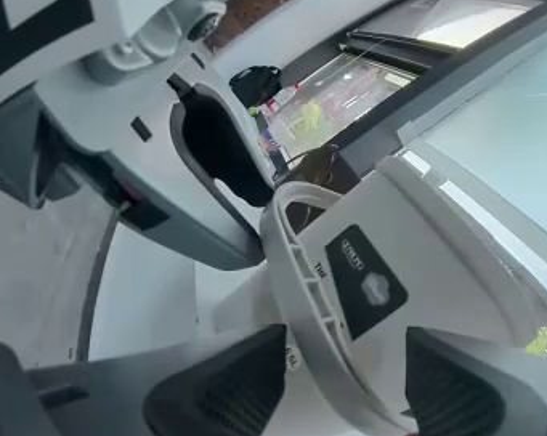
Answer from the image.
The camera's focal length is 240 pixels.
Input: What's the distance to point (x=339, y=250) from the camera position?
Output: 6.0 inches from the camera.
Input: which one closer to camera, point (x=324, y=61) or point (x=305, y=0)?
Output: Point (x=305, y=0) is closest.
Input: Point (x=509, y=18) nearer to the lens than point (x=512, y=164)?
Output: No.
Input: Okay, point (x=435, y=63) versus point (x=397, y=74): which one's closer to the camera?
Output: Closer: point (x=435, y=63)
Input: Give an estimate of the distance between point (x=324, y=61) and point (x=397, y=74).
Output: They're about 24.2 inches apart.
Input: Can you estimate how far point (x=339, y=250) is from point (x=435, y=63)?
Output: Estimated: 32.0 inches.
Input: Give the 3D distance separating point (x=305, y=0) and point (x=509, y=18).
Output: I'd say 41.7 inches.
